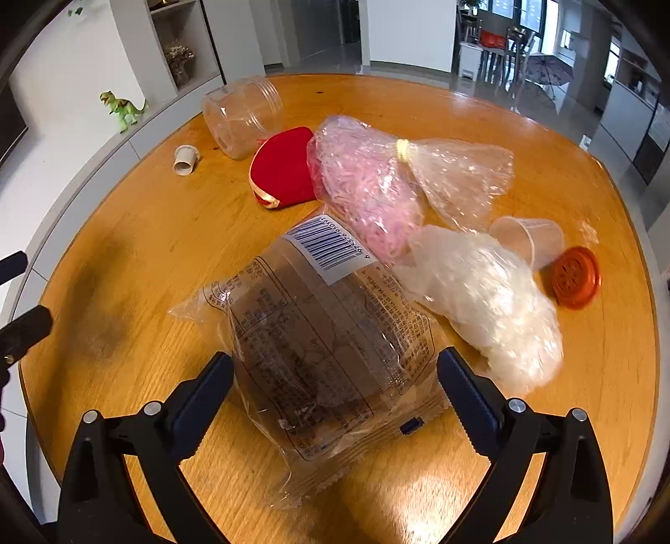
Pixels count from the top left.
**which is nearer, the spot at (x=336, y=411) or the spot at (x=120, y=274)**
spot at (x=336, y=411)

**Work out how far the spot at (x=313, y=427) is from the camera's viewpoint. (Unit: m) Just the number.**
0.097

**If I'm looking through this camera, how far away is the spot at (x=271, y=166) in m? Just the number.**
0.180

**The spot at (x=460, y=360) is how far from the camera in m? Just the number.**
0.087

**please estimate depth for the spot at (x=250, y=443)
(Unit: m) Just the number.**
0.111

**Is distance camera to the spot at (x=254, y=478) smaller than 0.072 m?**
no

